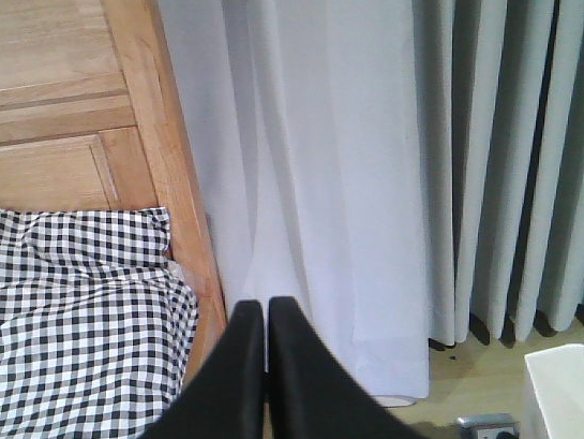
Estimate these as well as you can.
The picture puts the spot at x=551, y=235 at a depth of 49.5in.
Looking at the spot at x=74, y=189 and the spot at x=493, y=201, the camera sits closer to the spot at x=74, y=189.
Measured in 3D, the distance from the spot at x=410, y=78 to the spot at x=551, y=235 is 23.2in.
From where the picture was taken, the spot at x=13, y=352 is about 27.9in away.
